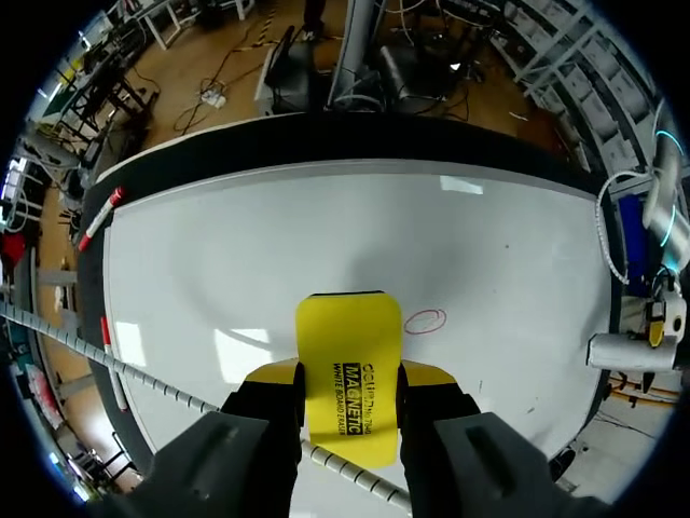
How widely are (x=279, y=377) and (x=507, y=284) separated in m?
0.234

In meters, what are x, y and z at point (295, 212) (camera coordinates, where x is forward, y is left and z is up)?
(0.189, 0.047, 0.045)

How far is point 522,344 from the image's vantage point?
0.661 feet

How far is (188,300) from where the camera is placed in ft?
0.570

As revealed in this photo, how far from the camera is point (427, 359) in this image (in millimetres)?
190

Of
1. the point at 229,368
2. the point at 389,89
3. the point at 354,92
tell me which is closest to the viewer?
the point at 229,368

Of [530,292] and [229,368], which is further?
[530,292]

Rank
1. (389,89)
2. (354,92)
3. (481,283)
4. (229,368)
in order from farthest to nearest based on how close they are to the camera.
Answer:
(389,89) > (354,92) > (481,283) > (229,368)

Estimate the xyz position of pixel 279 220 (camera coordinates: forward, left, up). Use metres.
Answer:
(0.188, 0.061, 0.038)

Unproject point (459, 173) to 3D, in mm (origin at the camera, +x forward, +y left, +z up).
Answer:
(207, -115, 96)

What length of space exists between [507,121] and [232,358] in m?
1.875

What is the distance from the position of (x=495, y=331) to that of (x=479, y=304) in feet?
0.133

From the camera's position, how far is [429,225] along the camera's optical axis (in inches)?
7.84

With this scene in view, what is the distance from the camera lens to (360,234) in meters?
0.193

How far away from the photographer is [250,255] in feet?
0.601

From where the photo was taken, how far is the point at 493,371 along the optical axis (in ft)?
0.642

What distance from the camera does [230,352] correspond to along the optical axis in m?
0.175

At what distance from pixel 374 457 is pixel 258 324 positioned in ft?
0.459

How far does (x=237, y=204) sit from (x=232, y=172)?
1.48 inches

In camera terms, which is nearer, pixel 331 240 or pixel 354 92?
pixel 331 240

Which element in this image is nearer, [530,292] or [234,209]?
[234,209]

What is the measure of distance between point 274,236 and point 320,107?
0.863m

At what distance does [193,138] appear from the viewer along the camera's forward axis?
0.623ft
